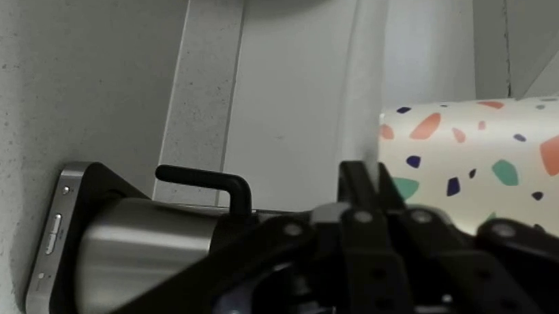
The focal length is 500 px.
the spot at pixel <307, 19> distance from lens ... 86cm
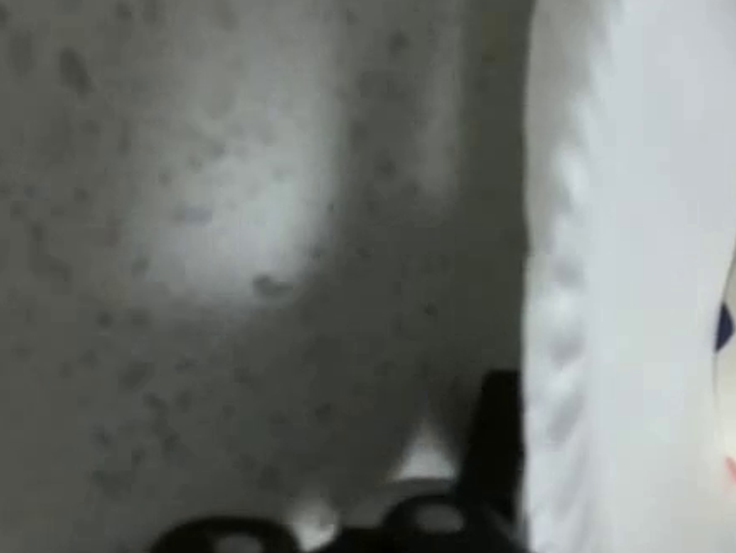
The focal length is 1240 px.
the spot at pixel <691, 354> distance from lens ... 21cm
